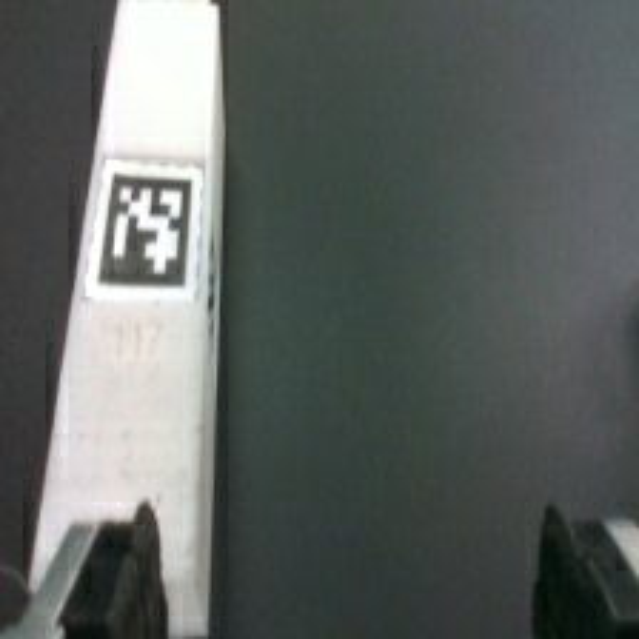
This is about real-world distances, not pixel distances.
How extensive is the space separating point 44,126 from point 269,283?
0.292ft

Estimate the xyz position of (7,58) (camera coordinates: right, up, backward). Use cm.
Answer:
(-12.1, 5.5, -17.1)

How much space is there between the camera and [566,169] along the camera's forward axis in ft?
0.606

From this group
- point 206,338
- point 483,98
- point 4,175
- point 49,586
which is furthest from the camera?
point 483,98

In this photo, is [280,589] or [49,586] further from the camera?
[280,589]

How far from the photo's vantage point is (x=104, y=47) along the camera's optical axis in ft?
0.585

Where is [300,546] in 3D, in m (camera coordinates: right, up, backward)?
(-0.006, -0.036, -0.125)

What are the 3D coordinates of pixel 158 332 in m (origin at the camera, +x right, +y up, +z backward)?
(-0.039, -0.002, -0.106)

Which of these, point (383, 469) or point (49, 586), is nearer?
point (49, 586)

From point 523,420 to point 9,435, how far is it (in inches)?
6.04

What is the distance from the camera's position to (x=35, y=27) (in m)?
0.178

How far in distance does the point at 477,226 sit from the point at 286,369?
0.263ft

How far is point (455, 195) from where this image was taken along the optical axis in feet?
0.571

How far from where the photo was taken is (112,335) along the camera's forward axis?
0.104 meters

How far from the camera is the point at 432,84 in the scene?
0.193 metres

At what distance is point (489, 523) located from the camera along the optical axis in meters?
0.133

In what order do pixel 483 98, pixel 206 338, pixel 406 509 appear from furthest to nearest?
pixel 483 98 > pixel 406 509 > pixel 206 338

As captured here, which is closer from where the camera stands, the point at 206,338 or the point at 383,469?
the point at 206,338

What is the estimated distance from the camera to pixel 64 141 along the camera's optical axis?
0.161 m

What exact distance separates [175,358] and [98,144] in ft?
0.147

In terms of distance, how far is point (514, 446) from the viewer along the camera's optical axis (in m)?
0.142

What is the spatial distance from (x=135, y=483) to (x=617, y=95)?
21.7 centimetres

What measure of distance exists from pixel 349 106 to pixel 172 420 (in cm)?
11.2
